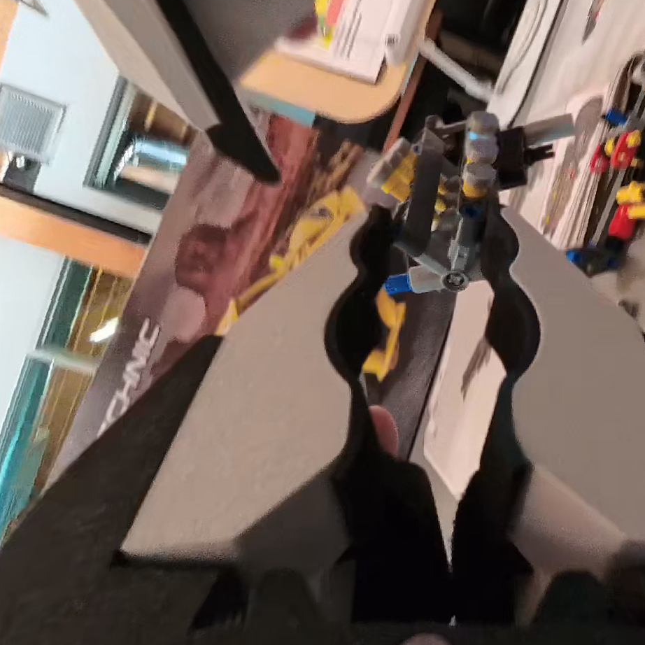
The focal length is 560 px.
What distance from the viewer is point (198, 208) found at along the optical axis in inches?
19.67

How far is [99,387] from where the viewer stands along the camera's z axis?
1.617ft

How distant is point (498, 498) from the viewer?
0.08 meters

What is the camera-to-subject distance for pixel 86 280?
4535mm

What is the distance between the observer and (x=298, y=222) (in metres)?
0.50

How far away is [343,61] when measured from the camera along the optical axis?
516 millimetres

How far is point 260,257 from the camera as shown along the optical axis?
1.631 ft

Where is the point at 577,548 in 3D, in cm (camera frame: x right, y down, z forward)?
(3.0, 2.6, 6.3)

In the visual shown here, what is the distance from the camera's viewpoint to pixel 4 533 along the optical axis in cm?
495.2

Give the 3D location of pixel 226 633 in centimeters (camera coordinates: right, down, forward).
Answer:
(-0.8, 2.8, 5.7)

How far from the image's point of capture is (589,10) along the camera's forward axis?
365 millimetres

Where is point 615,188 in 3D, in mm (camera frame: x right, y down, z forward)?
(138, -63, 238)
